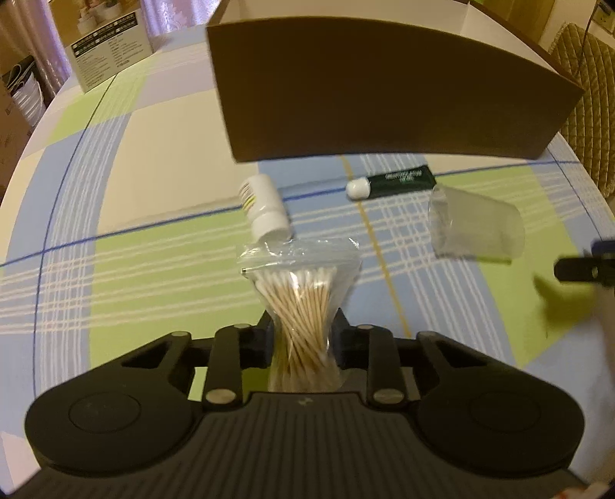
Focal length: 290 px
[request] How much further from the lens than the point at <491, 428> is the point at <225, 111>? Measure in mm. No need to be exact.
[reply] by 131 mm
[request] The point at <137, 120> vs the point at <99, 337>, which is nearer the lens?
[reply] The point at <99, 337> is the nearer one.
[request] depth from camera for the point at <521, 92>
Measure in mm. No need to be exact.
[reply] Approximately 163 mm.
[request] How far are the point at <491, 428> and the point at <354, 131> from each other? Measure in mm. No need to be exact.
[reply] About 208 mm.
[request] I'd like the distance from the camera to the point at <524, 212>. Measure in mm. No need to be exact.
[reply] 214 mm, roughly.
